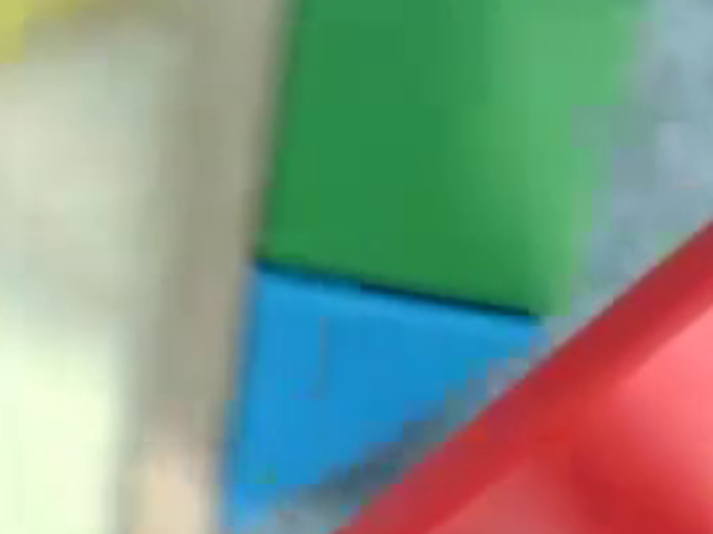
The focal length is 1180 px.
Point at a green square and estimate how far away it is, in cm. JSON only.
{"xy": [453, 82], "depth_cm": 12.3}
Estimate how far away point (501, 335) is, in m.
0.14
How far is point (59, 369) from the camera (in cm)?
14.4
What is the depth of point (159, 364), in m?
0.14
